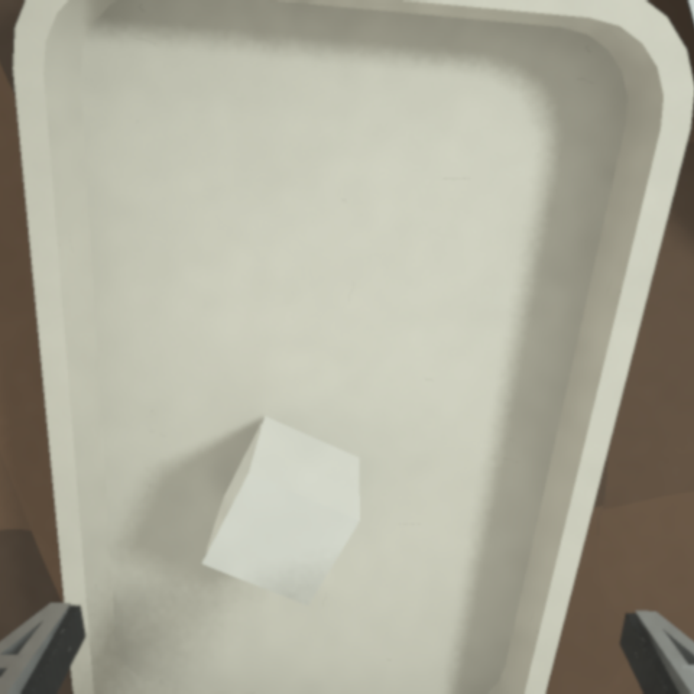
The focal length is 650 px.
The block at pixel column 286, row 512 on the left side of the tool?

Yes

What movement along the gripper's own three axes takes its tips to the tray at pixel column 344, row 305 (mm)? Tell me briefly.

3 mm left, 32 mm up and 81 mm forward, relative to the hand.

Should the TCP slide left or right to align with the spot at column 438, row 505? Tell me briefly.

Right!

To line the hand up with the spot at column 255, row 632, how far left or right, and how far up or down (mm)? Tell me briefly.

About 33 mm left and 82 mm down.

